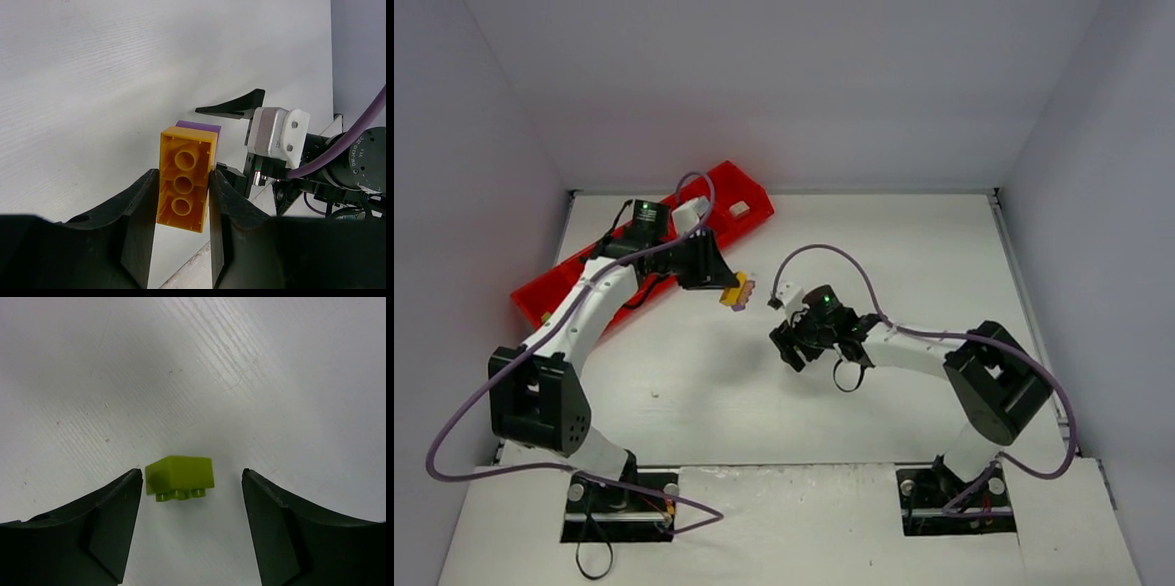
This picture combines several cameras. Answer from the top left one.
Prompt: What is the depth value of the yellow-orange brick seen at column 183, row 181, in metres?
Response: 0.147 metres

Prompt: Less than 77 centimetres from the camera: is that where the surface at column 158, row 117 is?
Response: Yes

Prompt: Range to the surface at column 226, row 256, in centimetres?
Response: 6.9 centimetres

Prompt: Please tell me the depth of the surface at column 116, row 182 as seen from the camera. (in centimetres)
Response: 31.3 centimetres

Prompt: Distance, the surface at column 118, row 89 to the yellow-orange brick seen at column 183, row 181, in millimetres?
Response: 193 millimetres

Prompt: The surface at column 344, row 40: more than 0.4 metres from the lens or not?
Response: Yes

